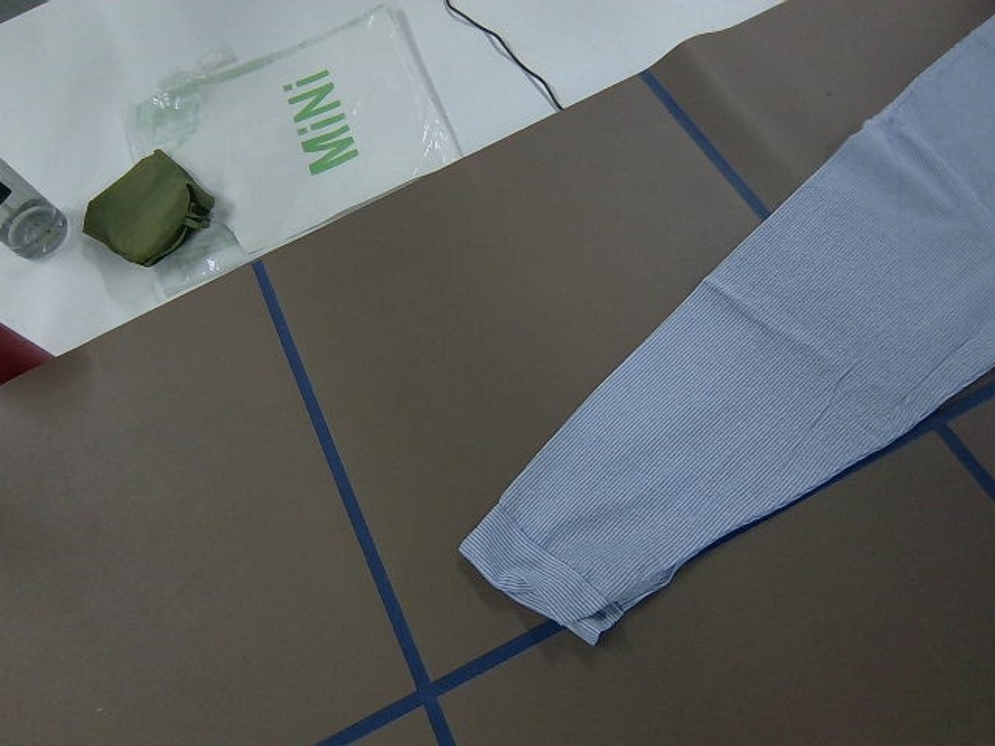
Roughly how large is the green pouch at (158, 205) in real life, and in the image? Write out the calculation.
Actual span ≈ 11.5 cm
Edges: (108, 246), (192, 178)
Span in pixels = √((192 − 108)² + (246 − 178)²) = 108 px
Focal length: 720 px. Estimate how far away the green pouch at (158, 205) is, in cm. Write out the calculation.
Distance = focal length × actual span ÷ span in pixels = 720 × 11.5 ÷ 108 = 76.7 cm
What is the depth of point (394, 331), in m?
0.602
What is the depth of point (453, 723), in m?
0.474
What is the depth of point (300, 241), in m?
0.655
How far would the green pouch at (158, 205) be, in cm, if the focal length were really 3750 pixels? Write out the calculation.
Distance = focal length × actual span ÷ span in pixels = 3750 × 11.5 ÷ 108 = 399.3 cm
